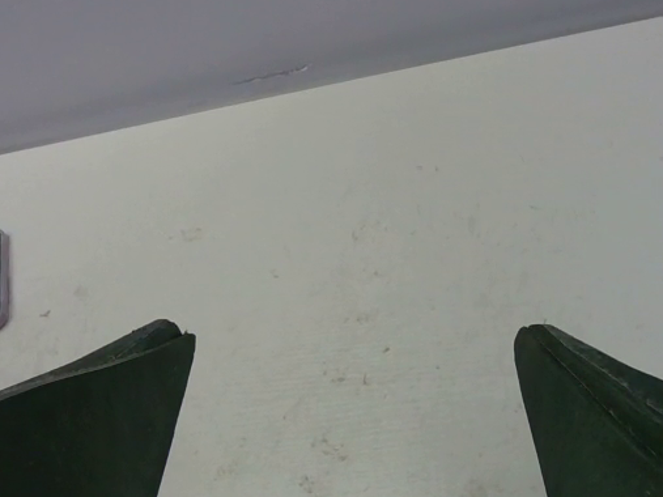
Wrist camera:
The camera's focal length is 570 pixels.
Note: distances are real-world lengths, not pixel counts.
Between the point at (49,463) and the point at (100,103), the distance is 76 centimeters.
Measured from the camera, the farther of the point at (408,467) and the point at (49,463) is the point at (408,467).
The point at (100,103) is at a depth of 76 centimeters.
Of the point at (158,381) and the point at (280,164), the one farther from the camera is the point at (280,164).
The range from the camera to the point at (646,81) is 53 centimeters.
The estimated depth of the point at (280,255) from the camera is 53 centimeters.
